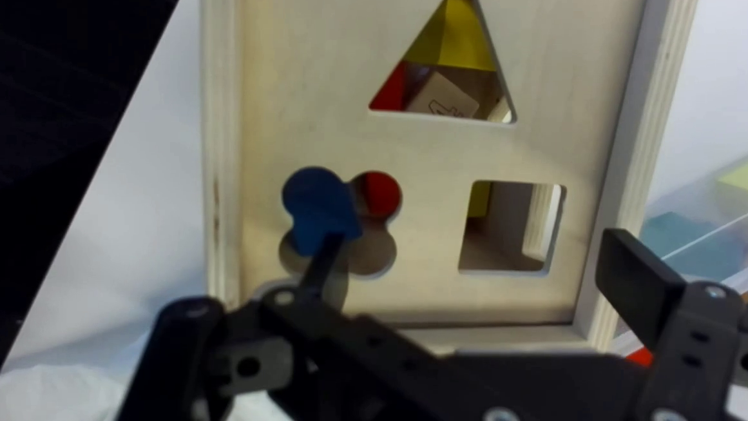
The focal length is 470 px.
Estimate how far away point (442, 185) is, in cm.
15.5
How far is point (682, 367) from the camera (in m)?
0.082
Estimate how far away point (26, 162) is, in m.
0.907
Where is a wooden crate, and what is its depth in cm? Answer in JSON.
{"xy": [314, 20], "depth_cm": 13.4}
